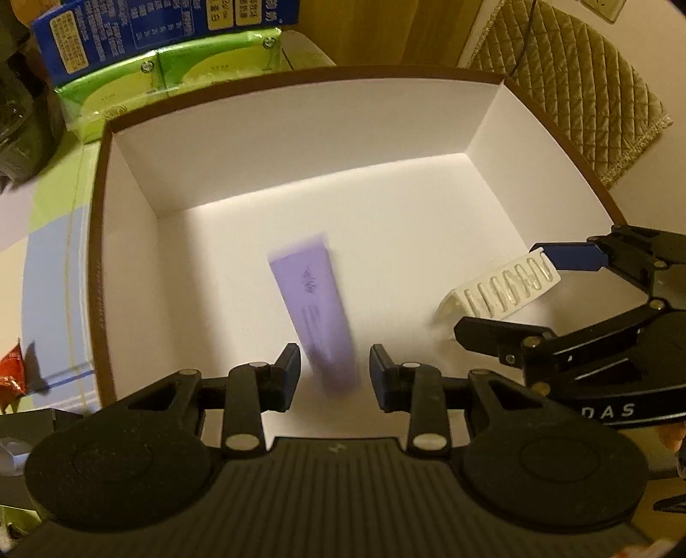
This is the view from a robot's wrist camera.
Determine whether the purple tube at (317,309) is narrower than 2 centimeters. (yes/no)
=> No.
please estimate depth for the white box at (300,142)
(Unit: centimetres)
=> 24.1 centimeters.
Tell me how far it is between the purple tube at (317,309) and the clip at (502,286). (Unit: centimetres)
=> 12.0 centimeters.
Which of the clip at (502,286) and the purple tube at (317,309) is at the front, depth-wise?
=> The clip.
